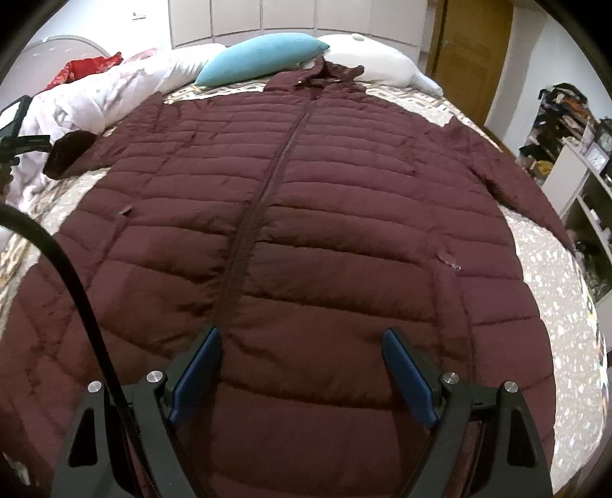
Prompt: How far away does the long maroon quilted coat at (306, 214) sit from the point where this was shot? Measure in centimetres. Tell me briefly.
Response: It's roughly 17 cm from the lens.

Prompt: What's farther from the viewpoint: the spot at pixel (330, 149) or the spot at pixel (279, 69)? Tell me briefly.
Response: The spot at pixel (279, 69).

Prompt: depth of the spot at pixel (329, 225)
Measure in centimetres. Tell me briefly.
Response: Approximately 16 cm.

Prompt: Work out whether the spot at pixel (100, 248) or the spot at pixel (145, 327) is the more distant one. Tell me briefly.
Response: The spot at pixel (100, 248).

Prompt: What depth would a depth sensor at the camera report for the spot at pixel (410, 357)? Measure in centimetres. Tell me briefly.
Response: Estimated at 8 cm.

Prompt: If I drew a straight line from the long maroon quilted coat at (306, 214) to the spot at pixel (100, 248), how long would it be? Measure in centimetres. Tell me briefly.
Response: About 18 cm apart.

Prompt: Depth reading at the spot at pixel (441, 105)? Measure in centimetres. Tell me briefly.
Response: 54 cm from the camera.

Prompt: how far is the spot at pixel (329, 225) from the spot at pixel (145, 327) in real life
Measure in centimetres. Tell me briefly.
Response: 14 cm

